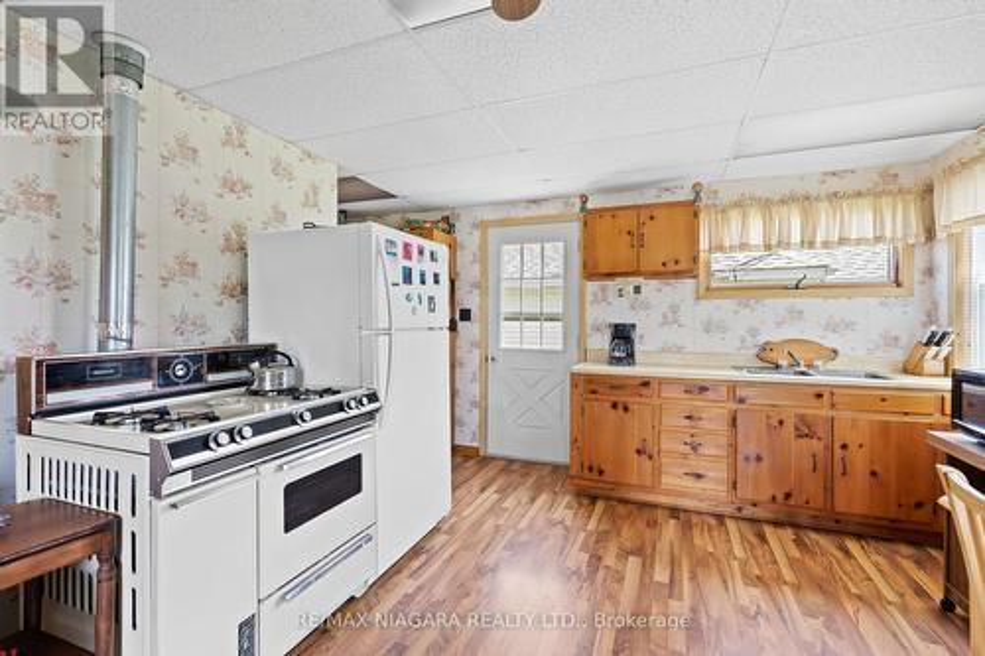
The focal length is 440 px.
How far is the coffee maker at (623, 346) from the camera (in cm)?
355.5
